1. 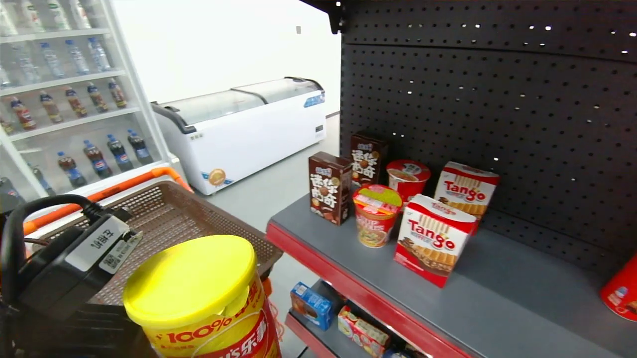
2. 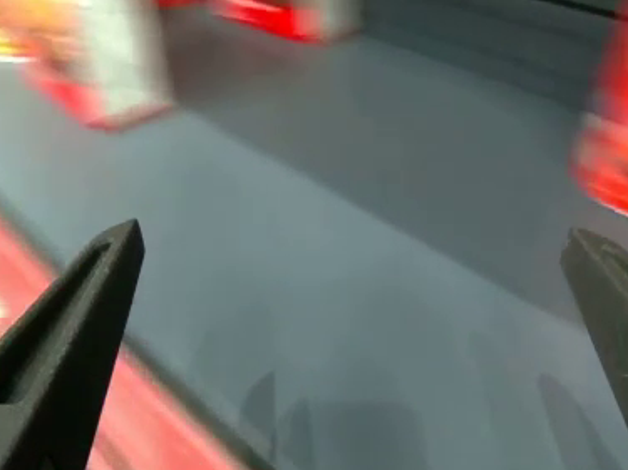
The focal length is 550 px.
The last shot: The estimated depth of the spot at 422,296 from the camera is 0.213 meters.
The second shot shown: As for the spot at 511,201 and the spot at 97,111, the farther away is the spot at 97,111.
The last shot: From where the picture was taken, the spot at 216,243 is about 0.240 meters away.
